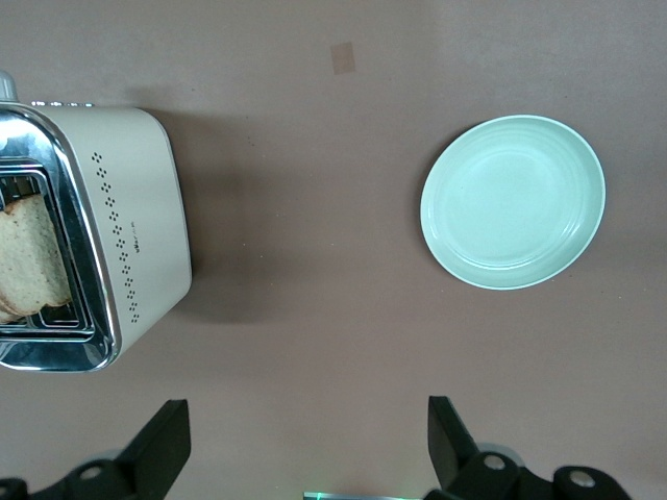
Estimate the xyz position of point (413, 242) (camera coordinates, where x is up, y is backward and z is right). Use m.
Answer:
(0.015, -0.497, 0.094)

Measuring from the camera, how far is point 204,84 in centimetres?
46.1

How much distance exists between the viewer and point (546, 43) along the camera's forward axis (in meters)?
0.412

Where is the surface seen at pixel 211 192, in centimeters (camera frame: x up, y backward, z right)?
(7.7, -50.3, -15.7)

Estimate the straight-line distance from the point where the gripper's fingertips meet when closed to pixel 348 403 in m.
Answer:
0.453

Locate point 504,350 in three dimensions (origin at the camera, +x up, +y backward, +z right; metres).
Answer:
(-0.128, -0.533, 0.222)

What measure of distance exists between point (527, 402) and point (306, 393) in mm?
311

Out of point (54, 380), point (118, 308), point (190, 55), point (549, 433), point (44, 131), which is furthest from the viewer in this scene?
point (54, 380)

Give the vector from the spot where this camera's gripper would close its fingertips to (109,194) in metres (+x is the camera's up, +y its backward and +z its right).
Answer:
(0.117, -0.199, -0.195)

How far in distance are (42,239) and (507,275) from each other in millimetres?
481

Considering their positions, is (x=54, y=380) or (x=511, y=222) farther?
(x=54, y=380)

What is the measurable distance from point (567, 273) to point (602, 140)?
0.516 feet

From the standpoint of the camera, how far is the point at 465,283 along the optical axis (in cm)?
50.8

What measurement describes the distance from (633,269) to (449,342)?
23.5 centimetres

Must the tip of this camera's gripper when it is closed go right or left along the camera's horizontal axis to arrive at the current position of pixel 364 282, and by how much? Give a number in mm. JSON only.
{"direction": "right", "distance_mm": 45}

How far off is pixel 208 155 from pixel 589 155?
428mm

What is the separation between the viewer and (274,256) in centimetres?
52.4

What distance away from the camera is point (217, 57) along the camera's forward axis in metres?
0.450

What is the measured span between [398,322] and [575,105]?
1.058 ft

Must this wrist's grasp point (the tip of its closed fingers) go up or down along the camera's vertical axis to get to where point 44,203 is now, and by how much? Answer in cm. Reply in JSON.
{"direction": "up", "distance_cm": 10.6}

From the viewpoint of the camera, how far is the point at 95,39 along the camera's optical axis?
45.7cm

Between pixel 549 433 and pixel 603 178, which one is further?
pixel 549 433

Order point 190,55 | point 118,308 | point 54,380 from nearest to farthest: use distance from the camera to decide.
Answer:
point 118,308, point 190,55, point 54,380

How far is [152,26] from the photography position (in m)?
0.446

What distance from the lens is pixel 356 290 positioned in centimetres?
52.7

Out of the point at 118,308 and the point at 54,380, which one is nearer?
the point at 118,308

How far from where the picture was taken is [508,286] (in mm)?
479
